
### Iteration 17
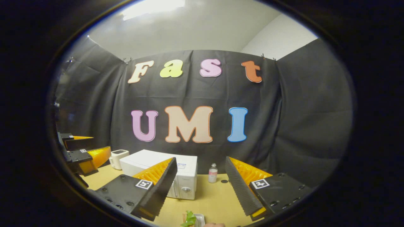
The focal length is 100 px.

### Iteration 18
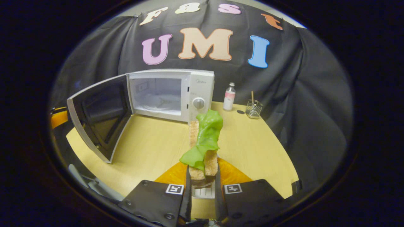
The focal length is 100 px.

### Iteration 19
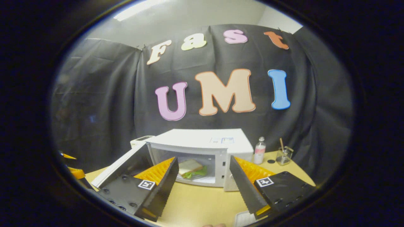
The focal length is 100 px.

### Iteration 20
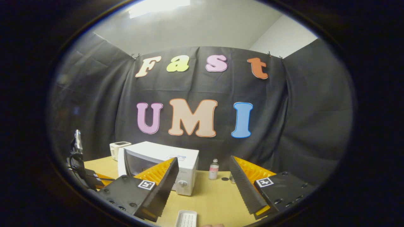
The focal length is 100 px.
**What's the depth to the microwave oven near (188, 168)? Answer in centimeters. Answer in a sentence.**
The depth is 35.2 cm.

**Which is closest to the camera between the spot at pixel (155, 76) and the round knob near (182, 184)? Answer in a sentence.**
The round knob near (182, 184) is the nearer one.

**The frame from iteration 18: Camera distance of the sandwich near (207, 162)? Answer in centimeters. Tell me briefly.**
About 10.3 cm.

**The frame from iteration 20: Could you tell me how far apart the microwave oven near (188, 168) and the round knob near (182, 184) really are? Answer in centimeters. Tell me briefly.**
Looks like 11.3 cm.

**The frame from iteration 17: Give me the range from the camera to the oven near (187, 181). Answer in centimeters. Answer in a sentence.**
It's 35.4 cm away.

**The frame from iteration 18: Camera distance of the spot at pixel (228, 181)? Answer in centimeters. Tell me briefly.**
Looks like 7.5 cm.

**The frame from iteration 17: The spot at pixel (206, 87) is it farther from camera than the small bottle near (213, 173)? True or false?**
true

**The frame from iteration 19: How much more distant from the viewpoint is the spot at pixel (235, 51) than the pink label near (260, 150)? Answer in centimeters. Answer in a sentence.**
The spot at pixel (235, 51) is farther by 8.0 cm.

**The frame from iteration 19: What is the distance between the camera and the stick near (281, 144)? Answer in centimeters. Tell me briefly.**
Somewhere near 46.1 cm.

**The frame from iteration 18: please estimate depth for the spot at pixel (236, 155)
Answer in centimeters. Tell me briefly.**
Roughly 31.4 cm.

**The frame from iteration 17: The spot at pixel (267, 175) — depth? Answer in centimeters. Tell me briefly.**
7.7 cm or so.

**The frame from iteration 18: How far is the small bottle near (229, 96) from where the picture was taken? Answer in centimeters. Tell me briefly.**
Roughly 58.6 cm.

